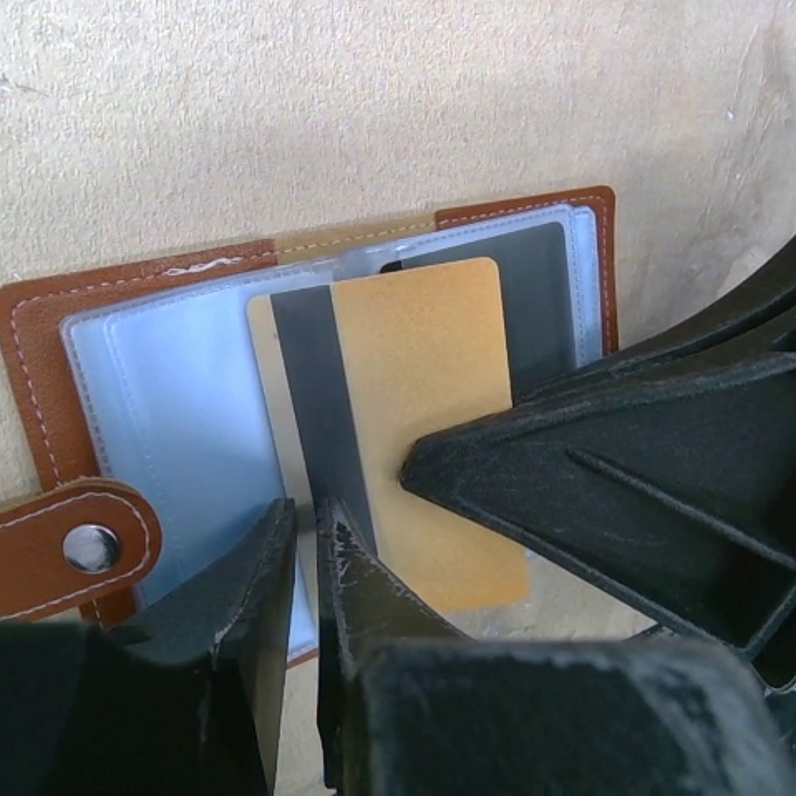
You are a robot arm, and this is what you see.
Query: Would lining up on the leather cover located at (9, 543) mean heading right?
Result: No.
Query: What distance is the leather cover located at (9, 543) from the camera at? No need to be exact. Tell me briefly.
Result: 113 mm or so.
